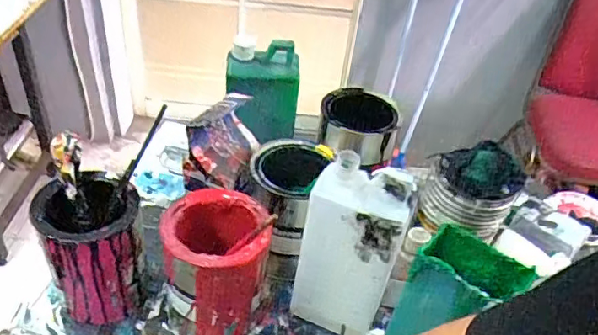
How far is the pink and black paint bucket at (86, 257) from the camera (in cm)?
59.3
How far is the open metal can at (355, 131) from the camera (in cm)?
74.0
